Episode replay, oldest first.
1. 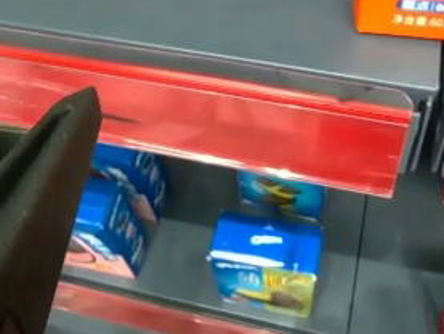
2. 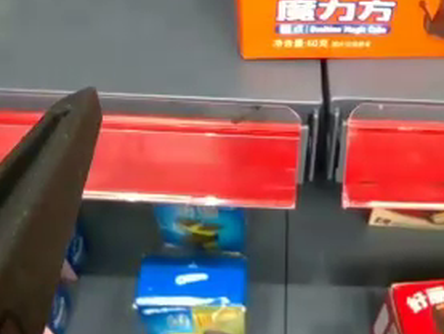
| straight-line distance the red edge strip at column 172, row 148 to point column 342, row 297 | 0.437 meters |
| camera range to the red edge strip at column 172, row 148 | 0.232 meters |
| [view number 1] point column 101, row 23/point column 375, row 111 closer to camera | Point column 375, row 111 |
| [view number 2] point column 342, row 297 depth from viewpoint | 0.607 meters |
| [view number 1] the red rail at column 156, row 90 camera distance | 0.226 meters |
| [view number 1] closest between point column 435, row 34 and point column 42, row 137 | Point column 42, row 137 |
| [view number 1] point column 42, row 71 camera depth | 0.238 meters |
